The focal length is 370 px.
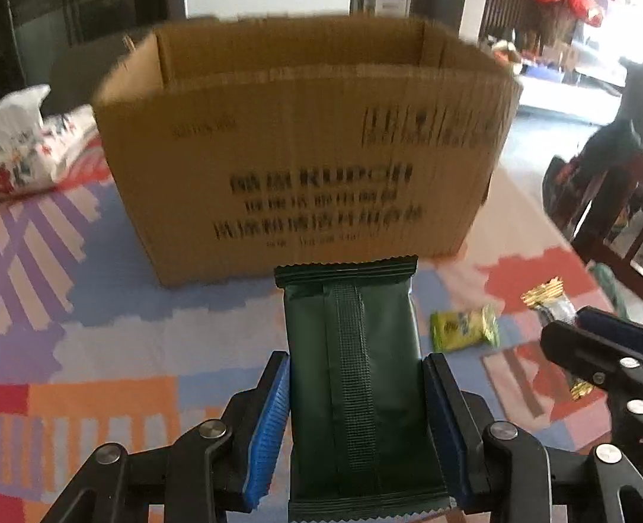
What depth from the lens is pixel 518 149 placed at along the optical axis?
185.0cm

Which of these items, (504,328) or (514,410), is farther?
(504,328)

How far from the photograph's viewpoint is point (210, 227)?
0.694 ft

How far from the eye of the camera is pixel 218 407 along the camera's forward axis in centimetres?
19.4

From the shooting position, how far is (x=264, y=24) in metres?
0.240

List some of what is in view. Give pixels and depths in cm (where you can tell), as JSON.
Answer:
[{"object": "lime-green sachet", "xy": [464, 329], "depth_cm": 21.7}, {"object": "counter", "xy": [36, 340]}, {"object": "dark green snack packet", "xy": [352, 389], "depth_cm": 11.1}, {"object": "brown cardboard box", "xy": [303, 152], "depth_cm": 18.0}]

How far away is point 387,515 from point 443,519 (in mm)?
92

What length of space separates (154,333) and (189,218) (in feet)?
0.277

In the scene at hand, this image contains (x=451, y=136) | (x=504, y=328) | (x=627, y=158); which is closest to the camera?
(x=451, y=136)

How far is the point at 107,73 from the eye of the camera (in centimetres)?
52.5

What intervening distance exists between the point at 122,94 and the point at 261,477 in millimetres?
202

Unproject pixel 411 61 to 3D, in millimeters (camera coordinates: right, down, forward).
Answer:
(75, -176, 278)

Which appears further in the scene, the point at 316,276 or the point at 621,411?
the point at 316,276

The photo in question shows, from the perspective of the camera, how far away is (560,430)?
17.5 centimetres

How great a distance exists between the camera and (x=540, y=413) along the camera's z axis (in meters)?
0.185

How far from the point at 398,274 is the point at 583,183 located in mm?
473

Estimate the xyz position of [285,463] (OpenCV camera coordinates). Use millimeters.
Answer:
(-22, 108, 174)

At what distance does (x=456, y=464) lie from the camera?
0.071 meters
